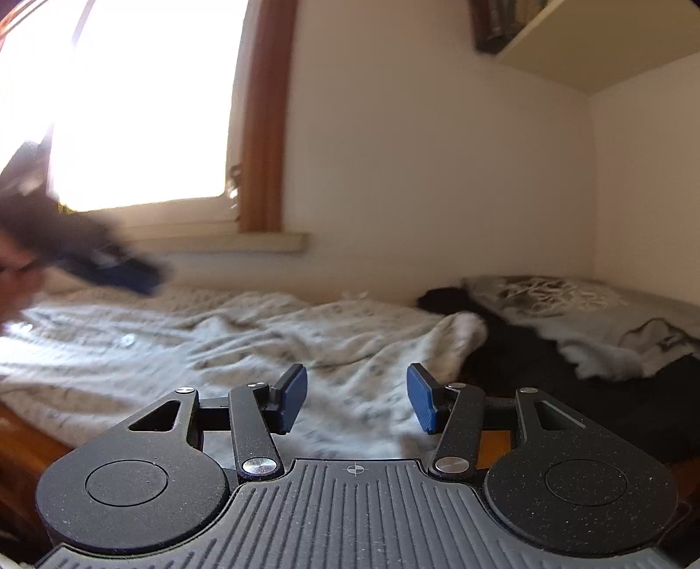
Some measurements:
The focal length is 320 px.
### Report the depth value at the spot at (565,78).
437 millimeters

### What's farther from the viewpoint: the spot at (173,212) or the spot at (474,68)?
the spot at (173,212)

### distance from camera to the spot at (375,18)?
435 millimeters

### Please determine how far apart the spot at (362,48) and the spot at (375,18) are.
78 millimeters

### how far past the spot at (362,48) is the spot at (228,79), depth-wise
114 millimeters

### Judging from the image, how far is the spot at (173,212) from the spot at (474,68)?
644 millimeters

